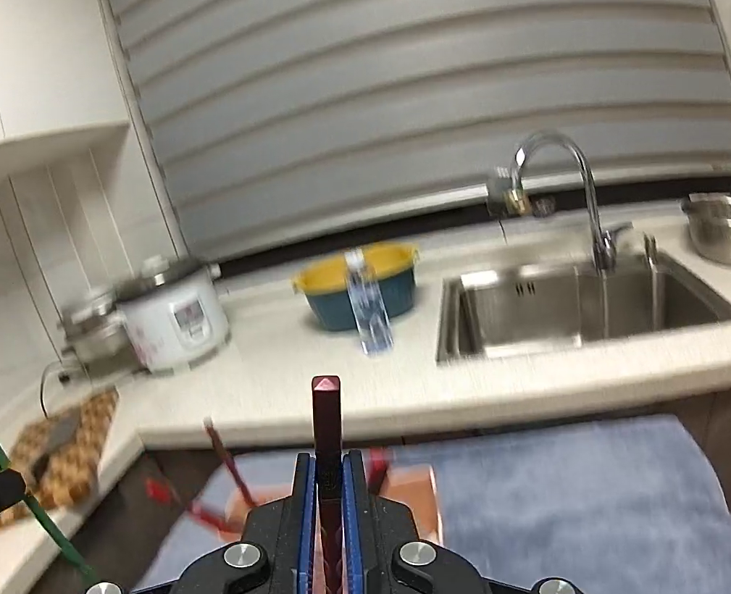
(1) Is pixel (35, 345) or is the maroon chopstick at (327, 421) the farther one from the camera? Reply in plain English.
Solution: Farther: pixel (35, 345)
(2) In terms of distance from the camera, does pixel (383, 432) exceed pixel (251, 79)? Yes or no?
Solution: no
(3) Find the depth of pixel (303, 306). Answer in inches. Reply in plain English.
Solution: Looks like 46.8 inches.
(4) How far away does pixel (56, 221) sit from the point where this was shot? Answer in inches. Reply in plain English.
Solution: That's 44.8 inches.
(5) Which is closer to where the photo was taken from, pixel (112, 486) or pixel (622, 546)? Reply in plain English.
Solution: Pixel (622, 546) is in front.
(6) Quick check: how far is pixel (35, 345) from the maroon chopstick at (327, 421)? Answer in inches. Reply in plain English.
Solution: Just about 54.9 inches.
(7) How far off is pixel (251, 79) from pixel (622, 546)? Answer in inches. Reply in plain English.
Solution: That's roughly 49.2 inches.
